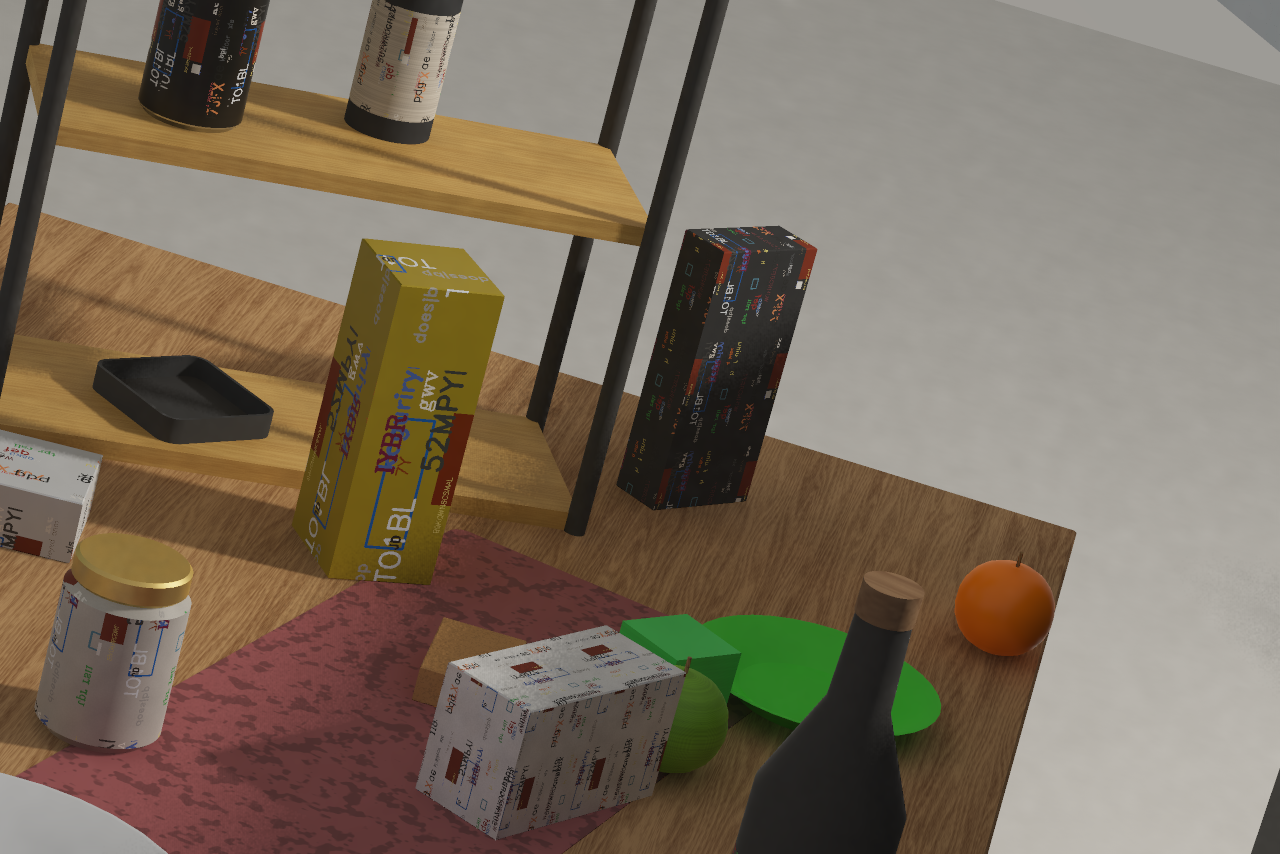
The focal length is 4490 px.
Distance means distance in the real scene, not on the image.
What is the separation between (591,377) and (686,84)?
220.0cm

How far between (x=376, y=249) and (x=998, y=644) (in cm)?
48.5

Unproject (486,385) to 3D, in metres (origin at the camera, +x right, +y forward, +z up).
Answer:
(-0.106, 3.111, 0.029)

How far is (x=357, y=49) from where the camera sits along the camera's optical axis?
19.412 ft

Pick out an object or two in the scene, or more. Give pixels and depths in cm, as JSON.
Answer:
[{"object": "jar", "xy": [115, 643], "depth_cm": 240.7}, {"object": "tray", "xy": [182, 399], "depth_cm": 290.2}]

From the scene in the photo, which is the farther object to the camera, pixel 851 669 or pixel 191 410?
pixel 191 410

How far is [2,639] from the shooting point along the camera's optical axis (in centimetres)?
253.9

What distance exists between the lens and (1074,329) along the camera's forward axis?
5.584 m

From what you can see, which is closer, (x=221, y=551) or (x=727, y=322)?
(x=221, y=551)

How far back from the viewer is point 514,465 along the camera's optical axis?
2.950 meters

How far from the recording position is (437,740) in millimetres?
2478

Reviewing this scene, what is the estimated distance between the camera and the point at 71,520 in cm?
264.7

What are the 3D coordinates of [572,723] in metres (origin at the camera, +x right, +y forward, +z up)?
(-0.037, 2.468, -0.163)

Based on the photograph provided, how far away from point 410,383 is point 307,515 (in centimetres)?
12.9

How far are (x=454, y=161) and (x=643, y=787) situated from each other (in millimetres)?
497

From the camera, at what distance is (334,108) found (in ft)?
9.501

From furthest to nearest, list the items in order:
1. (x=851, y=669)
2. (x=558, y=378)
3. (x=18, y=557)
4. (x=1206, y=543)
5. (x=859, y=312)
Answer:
1. (x=859, y=312)
2. (x=1206, y=543)
3. (x=558, y=378)
4. (x=18, y=557)
5. (x=851, y=669)

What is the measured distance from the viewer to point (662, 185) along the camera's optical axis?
9.233 ft
